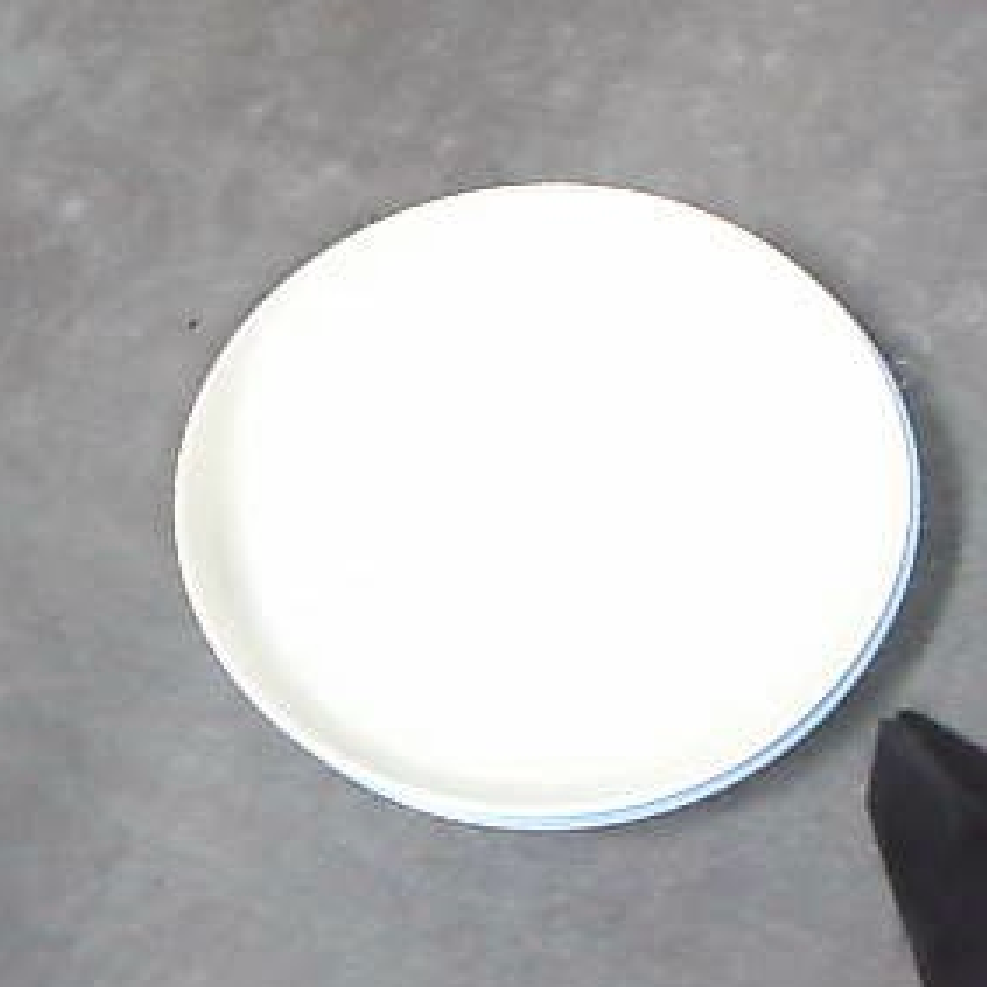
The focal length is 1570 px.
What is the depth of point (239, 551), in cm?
47.0
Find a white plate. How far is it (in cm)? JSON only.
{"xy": [547, 477], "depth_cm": 46.4}
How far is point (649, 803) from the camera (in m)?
0.40
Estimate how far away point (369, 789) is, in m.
0.44
